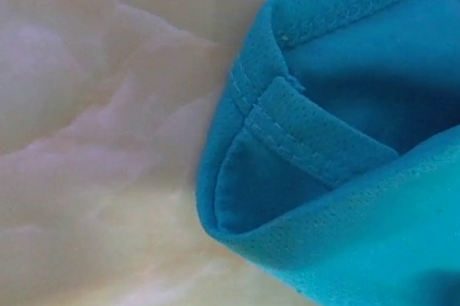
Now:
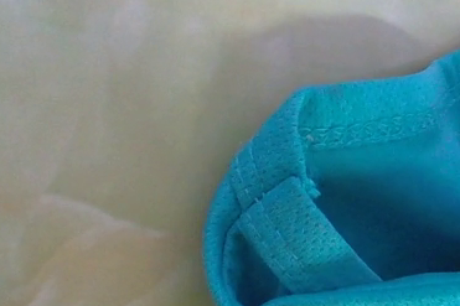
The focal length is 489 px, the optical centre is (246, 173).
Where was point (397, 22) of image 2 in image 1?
out of view
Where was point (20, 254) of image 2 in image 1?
[104, 51]
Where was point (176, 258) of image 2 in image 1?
[229, 66]
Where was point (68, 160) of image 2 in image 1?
out of view
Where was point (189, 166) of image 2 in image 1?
out of view
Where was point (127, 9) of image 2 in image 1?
out of view
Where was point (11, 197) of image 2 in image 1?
[94, 4]
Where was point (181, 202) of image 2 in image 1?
[230, 18]
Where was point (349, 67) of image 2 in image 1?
out of view
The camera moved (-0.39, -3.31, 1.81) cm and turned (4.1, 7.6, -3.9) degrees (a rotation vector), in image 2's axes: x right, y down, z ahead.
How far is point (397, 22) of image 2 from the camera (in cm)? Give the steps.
Same point in image 1: out of view, so can't triangulate
Depth by eye ≈ 11.7 cm
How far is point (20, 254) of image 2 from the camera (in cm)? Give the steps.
Same point in image 1: (104, 51)
Lens distortion: small
With the camera's turn undone = (104, 51) rotated by (-4.1, -7.6, 3.9) degrees = (41, 71)
Parallax in y = 71 - 254 = -183 px
Pixels from centre = 71 - 173 = -102 px
Depth = (focal length · move down - pixels from centre · move ahead) / parallax = (489 · (-3.31) - (-102) · 1.81) / (-183) = (-1618.59 - (-184.62)) / (-183) = -1433.97 / (-183) = 7.8 cm
